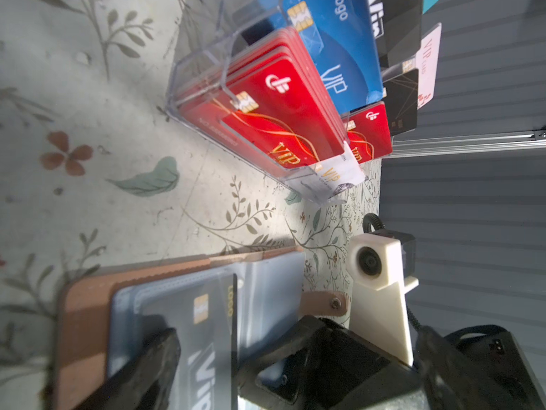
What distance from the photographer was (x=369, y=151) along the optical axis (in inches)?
8.90

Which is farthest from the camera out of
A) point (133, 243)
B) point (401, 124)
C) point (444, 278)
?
point (444, 278)

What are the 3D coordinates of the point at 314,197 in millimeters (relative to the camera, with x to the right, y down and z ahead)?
(41, -7, 235)

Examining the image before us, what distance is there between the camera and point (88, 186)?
8.6 centimetres

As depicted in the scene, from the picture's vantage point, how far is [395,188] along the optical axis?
0.755 metres

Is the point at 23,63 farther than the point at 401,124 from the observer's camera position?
No

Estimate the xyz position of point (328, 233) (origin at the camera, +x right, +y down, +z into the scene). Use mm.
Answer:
(72, 34, 302)

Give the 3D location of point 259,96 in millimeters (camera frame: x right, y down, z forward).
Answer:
(-5, -43, 104)

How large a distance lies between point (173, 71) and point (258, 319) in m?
0.133

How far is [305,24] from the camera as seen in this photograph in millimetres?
106

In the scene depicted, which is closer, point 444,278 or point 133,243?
point 133,243

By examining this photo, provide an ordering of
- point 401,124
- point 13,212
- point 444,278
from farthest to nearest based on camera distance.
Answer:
point 444,278, point 401,124, point 13,212

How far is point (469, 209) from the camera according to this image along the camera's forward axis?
0.635 meters

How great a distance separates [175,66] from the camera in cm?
10.9

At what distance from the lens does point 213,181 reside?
132mm

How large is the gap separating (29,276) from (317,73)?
12.3cm

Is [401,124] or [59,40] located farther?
[401,124]

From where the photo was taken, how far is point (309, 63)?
0.338 ft

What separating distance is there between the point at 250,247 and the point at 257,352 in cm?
6.0

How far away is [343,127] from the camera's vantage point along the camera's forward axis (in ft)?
0.501

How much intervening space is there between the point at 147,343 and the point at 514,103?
2.708 ft

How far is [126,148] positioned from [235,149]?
56 mm

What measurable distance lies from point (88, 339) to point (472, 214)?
0.830 meters
